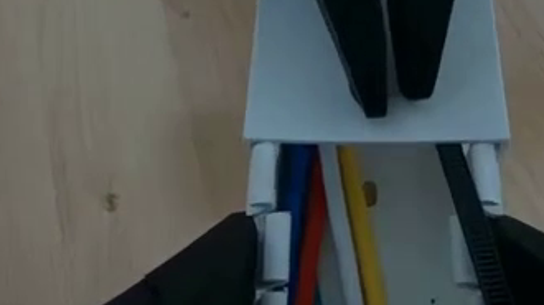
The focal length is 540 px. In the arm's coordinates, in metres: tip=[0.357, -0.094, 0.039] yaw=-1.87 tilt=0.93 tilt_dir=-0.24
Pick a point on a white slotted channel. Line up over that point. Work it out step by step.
White slotted channel: at (419, 218)
Where the gripper would land: (368, 275)
Gap right in the image ≈ 0.013 m
Gap up in the image ≈ 0.018 m
Image right, in the arm's axes = (cos(yaw), sin(yaw)) = (cos(-1.87), sin(-1.87)) = (-0.295, -0.956)
Image up, in the arm's axes = (-sin(yaw), cos(yaw)) = (0.956, -0.295)
Move = gap right · image right + gap up · image up = 0.013 · (-0.295, -0.956) + 0.018 · (0.956, -0.295) = (0.013, -0.018) m
Target = tip + move = (0.357, -0.094) + (0.013, -0.018) = (0.370, -0.112) m
Length of the move = √(0.013² + (-0.018)²) = 0.022 m
Already lined up (within 0.02 m)? 0.022 ≥ 0.02, so no
